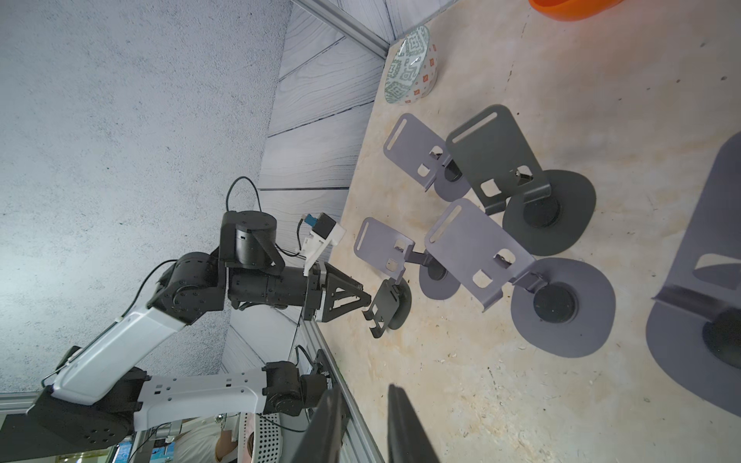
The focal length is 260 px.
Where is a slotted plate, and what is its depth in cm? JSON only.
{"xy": [467, 238], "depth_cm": 22.9}
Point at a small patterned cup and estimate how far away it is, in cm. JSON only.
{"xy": [413, 70], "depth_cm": 44.0}
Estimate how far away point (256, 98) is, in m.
0.62
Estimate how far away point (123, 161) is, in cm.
54.8
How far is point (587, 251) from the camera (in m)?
0.23
